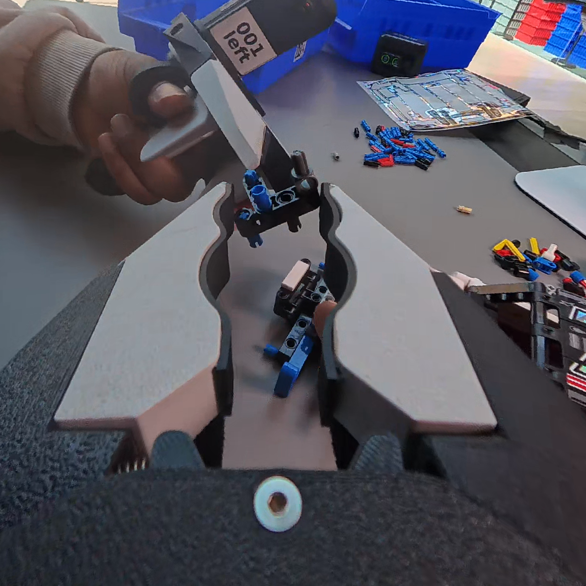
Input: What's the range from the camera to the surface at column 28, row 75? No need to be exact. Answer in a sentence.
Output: The estimated depth of the surface at column 28, row 75 from the camera is 26 centimeters.
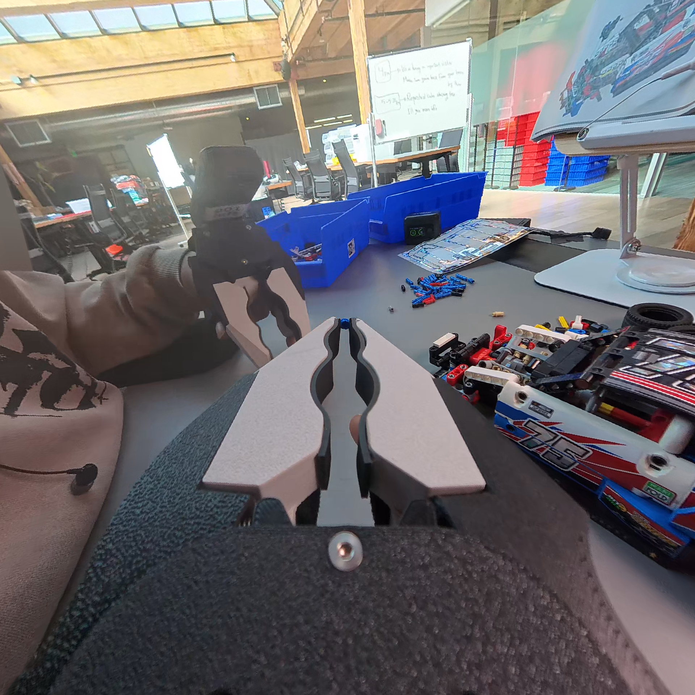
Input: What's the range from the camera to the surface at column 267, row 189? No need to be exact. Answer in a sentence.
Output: The estimated depth of the surface at column 267, row 189 from the camera is 286 centimeters.
